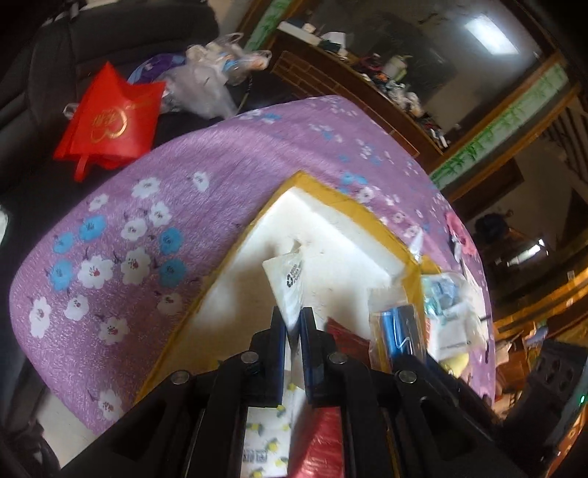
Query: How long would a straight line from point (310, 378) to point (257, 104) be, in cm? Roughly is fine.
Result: It's about 109 centimeters.
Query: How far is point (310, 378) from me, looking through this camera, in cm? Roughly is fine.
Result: Estimated at 7 centimeters.
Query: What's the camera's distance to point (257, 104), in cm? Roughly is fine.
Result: 87 centimeters or so.
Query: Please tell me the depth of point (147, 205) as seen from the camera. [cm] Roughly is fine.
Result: About 15 centimeters.
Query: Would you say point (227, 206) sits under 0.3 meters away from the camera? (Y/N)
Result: Y.
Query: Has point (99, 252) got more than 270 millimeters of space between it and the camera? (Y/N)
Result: N.
